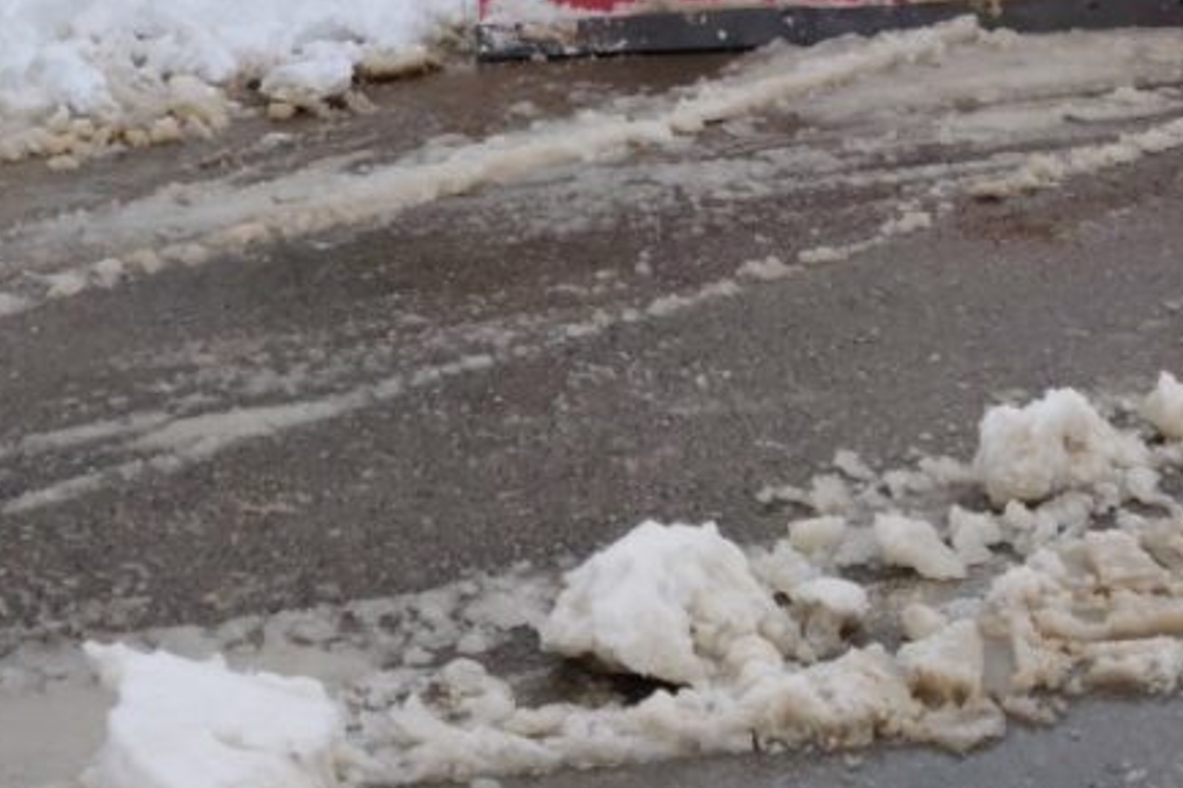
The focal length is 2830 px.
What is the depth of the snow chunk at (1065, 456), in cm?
462.5
